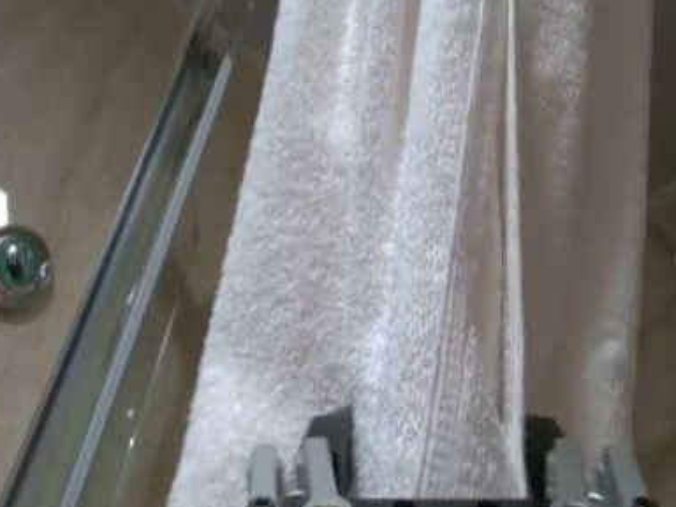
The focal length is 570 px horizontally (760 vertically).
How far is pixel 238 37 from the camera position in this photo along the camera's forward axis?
0.601 metres

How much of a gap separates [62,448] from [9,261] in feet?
1.468

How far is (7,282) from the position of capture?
825 millimetres

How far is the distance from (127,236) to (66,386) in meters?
0.108

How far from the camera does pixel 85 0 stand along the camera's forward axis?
99.8 centimetres

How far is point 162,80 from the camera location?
3.339ft

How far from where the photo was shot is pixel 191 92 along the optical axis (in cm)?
60.9

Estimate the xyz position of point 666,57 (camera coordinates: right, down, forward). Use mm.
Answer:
(507, -228, 829)

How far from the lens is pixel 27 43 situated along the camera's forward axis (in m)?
0.942

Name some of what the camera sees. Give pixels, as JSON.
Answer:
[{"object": "towel", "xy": [435, 81]}]

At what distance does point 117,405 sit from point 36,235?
47.0cm

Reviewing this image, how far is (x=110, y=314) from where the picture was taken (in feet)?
1.645

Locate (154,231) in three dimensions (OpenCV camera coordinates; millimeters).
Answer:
(-158, -15, 532)

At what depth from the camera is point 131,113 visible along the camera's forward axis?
0.978 meters
